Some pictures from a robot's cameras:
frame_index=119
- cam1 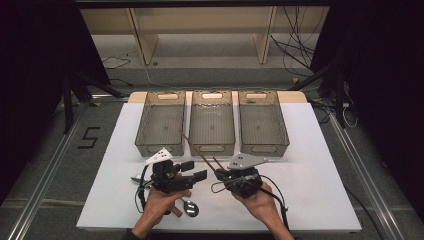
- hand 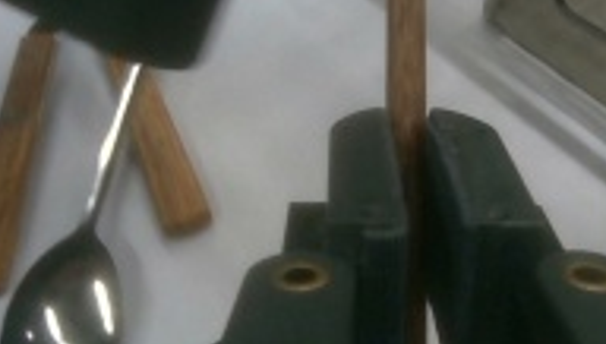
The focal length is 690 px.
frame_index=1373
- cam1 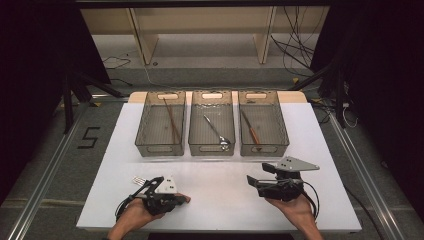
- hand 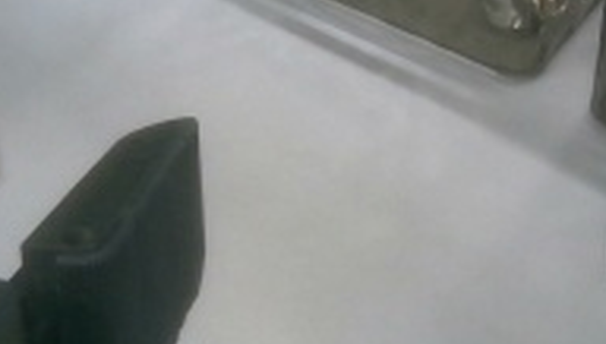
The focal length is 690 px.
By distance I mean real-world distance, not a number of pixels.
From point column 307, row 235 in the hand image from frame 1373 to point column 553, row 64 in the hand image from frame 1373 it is 11.5 cm.
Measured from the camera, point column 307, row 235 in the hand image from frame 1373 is 23.0 cm away.
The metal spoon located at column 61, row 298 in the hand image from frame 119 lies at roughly 21.3 cm from the camera.
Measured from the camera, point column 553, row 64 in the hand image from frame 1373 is 25.4 cm away.
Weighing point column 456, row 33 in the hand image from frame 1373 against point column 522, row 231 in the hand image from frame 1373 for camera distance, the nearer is point column 522, row 231 in the hand image from frame 1373.
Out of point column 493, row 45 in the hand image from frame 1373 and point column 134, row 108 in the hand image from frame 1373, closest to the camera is point column 493, row 45 in the hand image from frame 1373.
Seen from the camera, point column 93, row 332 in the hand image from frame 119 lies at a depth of 21.1 cm.
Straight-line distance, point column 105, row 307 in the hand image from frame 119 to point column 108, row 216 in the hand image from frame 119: 3.5 cm.
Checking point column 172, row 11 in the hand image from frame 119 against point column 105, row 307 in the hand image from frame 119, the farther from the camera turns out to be point column 105, row 307 in the hand image from frame 119.
